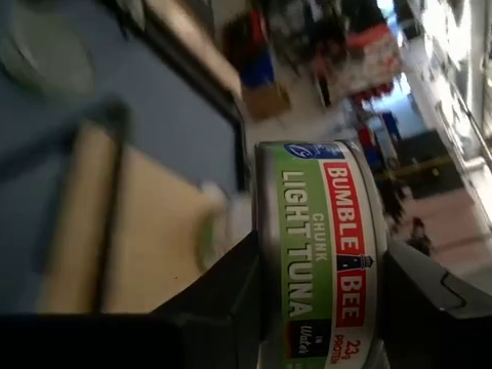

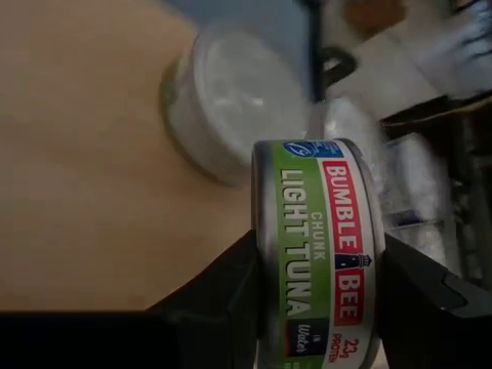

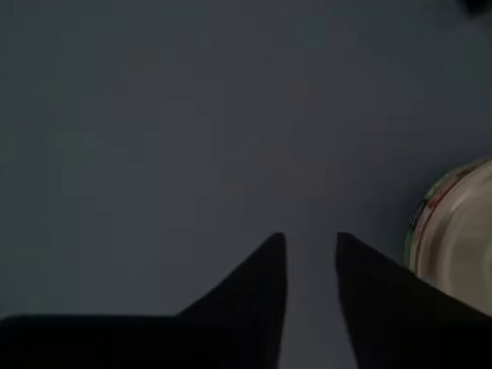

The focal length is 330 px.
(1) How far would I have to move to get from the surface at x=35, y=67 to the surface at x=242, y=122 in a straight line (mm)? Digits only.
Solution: 122
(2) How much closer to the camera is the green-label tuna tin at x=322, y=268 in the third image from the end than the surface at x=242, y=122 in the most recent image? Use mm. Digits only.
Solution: 79
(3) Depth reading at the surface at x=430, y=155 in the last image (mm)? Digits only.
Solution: 136
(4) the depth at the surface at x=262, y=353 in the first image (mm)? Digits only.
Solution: 85
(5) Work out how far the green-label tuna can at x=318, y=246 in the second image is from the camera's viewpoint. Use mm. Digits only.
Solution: 82
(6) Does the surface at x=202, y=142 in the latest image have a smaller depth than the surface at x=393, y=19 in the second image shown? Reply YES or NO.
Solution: YES
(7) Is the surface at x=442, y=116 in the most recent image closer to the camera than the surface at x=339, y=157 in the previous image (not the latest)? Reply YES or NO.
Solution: NO
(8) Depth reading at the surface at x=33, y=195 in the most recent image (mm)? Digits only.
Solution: 195
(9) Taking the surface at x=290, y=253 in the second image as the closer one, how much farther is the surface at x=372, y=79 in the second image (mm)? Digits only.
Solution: 2486
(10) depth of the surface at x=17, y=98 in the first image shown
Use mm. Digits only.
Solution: 335
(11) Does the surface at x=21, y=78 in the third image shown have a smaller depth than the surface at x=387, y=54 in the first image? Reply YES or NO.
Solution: YES
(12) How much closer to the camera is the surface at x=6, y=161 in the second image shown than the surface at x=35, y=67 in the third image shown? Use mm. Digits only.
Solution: 67
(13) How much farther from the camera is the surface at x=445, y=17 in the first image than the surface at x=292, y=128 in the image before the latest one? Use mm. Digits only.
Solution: 3706
